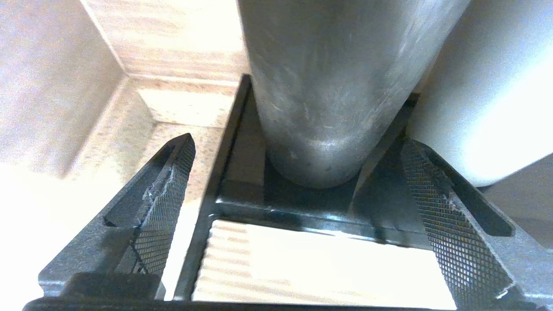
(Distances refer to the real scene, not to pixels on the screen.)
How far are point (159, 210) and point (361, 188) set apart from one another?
4.18 inches

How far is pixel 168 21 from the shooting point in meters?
0.194

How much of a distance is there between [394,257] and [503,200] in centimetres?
7.0

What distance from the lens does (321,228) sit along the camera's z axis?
0.466 ft

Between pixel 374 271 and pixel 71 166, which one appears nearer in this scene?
pixel 374 271

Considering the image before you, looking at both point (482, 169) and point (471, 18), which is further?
point (482, 169)

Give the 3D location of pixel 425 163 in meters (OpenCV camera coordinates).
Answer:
(0.053, 0.003, 0.102)

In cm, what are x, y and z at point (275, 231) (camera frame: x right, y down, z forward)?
(0.0, 3.8, 14.2)

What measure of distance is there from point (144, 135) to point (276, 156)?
15.8cm

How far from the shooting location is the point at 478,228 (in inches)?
2.91

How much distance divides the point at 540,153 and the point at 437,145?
0.040m

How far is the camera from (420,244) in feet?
0.451

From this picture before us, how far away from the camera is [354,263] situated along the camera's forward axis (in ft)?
0.437

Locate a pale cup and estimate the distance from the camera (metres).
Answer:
(490,85), 0.107 metres

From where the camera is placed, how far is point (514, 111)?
108mm

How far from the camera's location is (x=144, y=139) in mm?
250

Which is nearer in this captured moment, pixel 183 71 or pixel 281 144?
pixel 281 144

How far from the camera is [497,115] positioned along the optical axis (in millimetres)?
113

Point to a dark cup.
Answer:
(327, 85)
